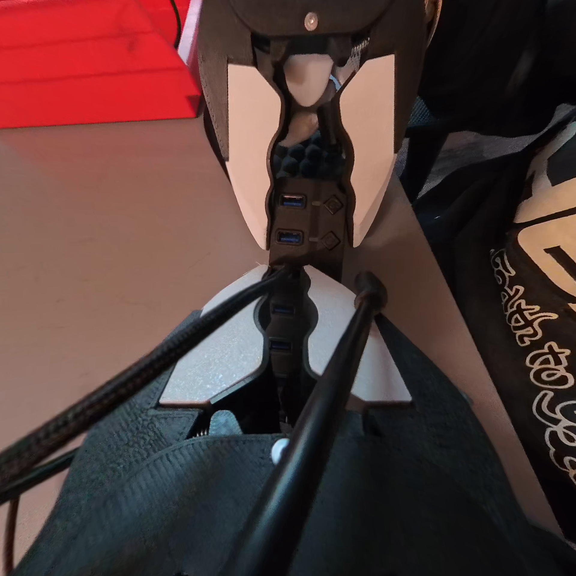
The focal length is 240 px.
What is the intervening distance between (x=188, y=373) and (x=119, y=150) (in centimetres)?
30.0

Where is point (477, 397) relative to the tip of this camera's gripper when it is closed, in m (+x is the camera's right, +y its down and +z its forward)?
(0.130, 0.085, 0.022)

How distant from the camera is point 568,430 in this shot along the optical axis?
15.9 centimetres

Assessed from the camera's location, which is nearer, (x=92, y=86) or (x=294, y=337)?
(x=294, y=337)

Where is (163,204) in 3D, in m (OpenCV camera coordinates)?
(-0.121, -0.082, 0.237)

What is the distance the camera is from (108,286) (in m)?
0.22

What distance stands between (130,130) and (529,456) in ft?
1.53

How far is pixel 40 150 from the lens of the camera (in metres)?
0.27

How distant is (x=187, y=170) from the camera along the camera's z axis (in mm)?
245

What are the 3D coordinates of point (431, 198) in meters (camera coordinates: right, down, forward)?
(0.185, -0.115, 0.310)

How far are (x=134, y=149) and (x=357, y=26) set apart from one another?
252 millimetres

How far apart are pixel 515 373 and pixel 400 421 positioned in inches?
8.17

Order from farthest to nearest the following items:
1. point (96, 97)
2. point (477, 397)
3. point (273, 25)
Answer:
1. point (96, 97)
2. point (477, 397)
3. point (273, 25)

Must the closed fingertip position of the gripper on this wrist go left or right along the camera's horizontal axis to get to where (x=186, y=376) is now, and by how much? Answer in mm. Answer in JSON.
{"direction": "left", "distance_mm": 28}

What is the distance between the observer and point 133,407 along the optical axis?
0.205 feet

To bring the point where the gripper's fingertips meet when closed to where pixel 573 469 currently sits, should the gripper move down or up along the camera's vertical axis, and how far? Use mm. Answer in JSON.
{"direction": "down", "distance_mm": 124}

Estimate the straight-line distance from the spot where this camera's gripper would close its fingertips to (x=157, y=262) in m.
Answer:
0.14

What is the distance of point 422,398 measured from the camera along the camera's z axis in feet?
0.21

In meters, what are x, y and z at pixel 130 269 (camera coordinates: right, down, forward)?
(-0.144, -0.017, 0.221)

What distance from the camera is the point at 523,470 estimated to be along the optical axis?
0.15m

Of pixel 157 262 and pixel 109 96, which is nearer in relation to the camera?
pixel 157 262

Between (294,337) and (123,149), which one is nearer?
(294,337)

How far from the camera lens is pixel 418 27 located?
0.10m

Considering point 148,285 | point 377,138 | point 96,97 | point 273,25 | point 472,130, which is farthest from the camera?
point 472,130

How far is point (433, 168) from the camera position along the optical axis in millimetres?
1037

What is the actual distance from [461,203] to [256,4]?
262 millimetres
